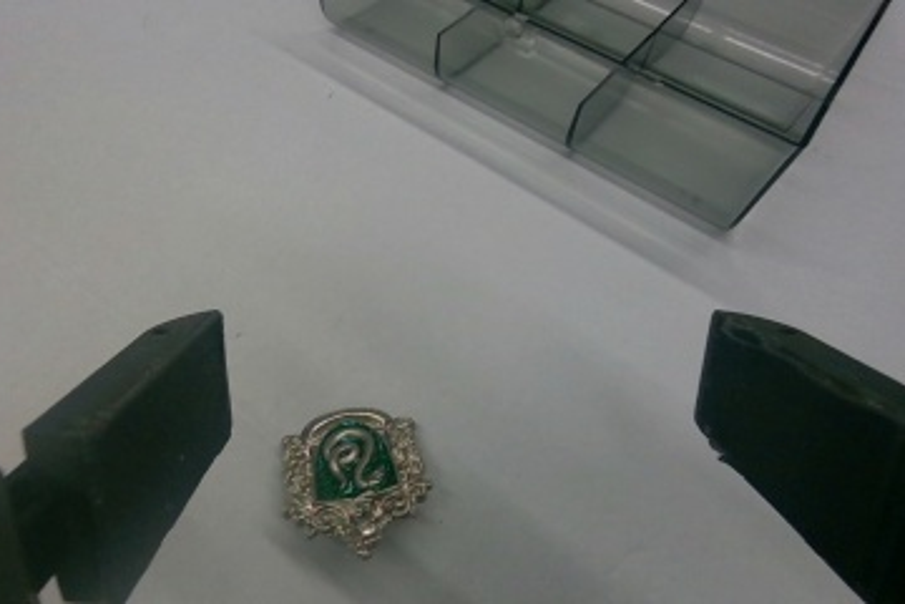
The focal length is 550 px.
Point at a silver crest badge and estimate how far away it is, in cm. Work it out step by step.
Pixel: (358, 484)
Edge pixels: (288, 489), (425, 478)
Apparent size = sqrt((425 - 288)^2 + (489 - 478)^2) = 137 px
Physical size: about 3.3 cm
Depth = focal length * physical size / apparent size = 550 * 3.3 / 137 = 13.2 cm
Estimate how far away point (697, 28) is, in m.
0.248
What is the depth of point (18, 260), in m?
0.166
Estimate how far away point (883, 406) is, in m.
0.064
